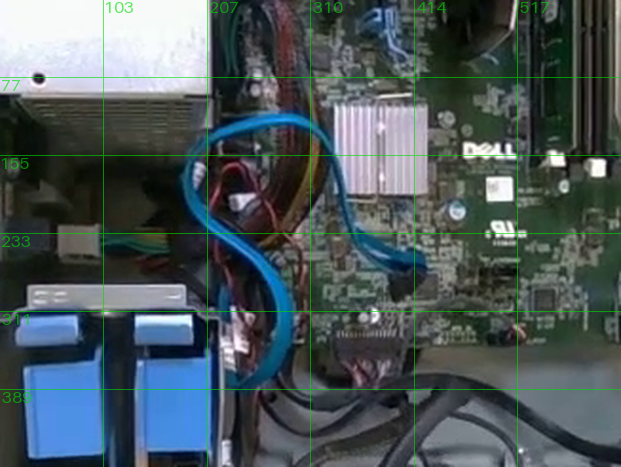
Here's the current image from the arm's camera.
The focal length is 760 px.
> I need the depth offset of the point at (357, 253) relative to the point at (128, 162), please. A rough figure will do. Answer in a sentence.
Relative to the camera, the point at (357, 253) is deeper than the point at (128, 162) by 5 cm.
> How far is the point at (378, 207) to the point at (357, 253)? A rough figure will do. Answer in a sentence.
As the crow flies, the point at (378, 207) to the point at (357, 253) is 2 cm.
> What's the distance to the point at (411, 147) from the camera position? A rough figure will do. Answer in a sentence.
The estimated depth of the point at (411, 147) from the camera is 36 cm.
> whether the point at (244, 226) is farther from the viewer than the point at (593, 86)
no
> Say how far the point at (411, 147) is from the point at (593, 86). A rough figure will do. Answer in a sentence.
The point at (411, 147) and the point at (593, 86) sit about 9 cm from each other.
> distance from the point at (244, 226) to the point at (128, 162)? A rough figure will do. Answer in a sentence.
Measured in 3D, the distance from the point at (244, 226) to the point at (128, 162) is 6 cm.
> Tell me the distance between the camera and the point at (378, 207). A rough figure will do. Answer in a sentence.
The range from the camera to the point at (378, 207) is 36 cm.
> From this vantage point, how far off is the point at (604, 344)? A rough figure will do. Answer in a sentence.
The range from the camera to the point at (604, 344) is 38 cm.
